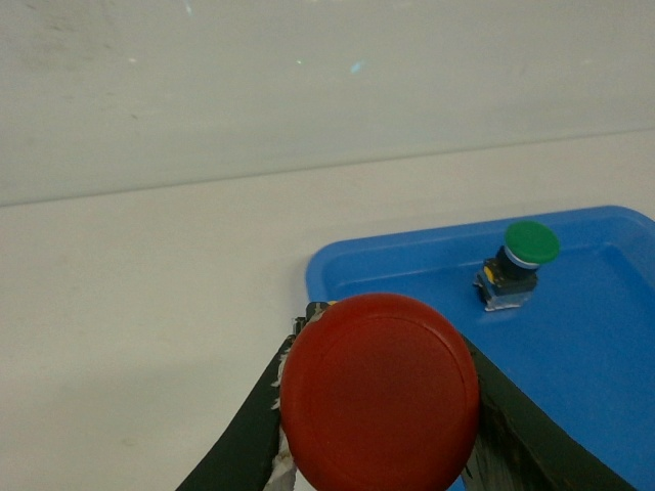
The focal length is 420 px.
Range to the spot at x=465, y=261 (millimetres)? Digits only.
363
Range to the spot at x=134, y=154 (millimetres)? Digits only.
420
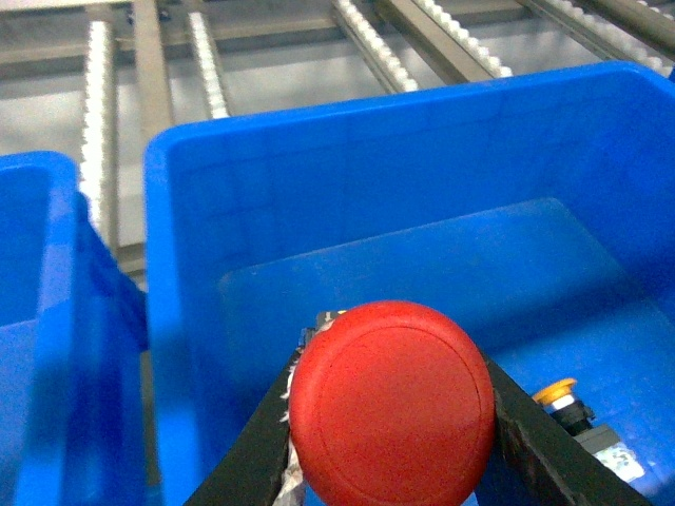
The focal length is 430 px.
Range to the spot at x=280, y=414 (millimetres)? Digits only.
74
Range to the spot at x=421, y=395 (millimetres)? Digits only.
72
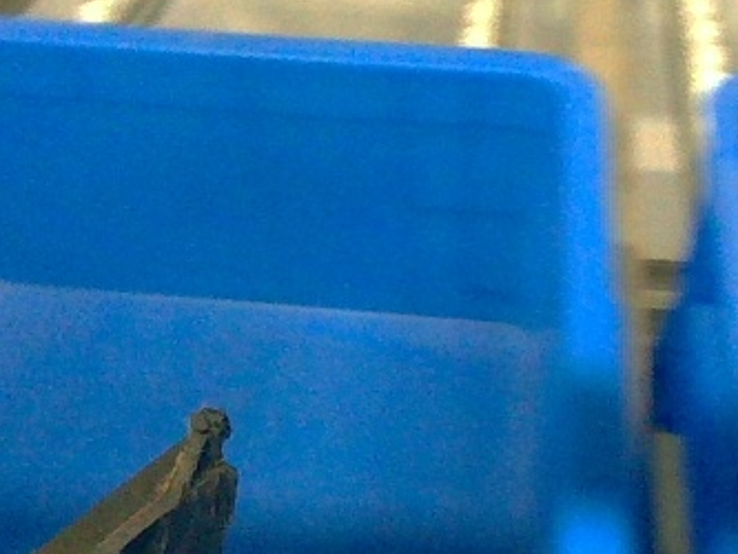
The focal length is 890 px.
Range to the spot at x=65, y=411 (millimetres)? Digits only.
448
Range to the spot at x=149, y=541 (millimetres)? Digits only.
84
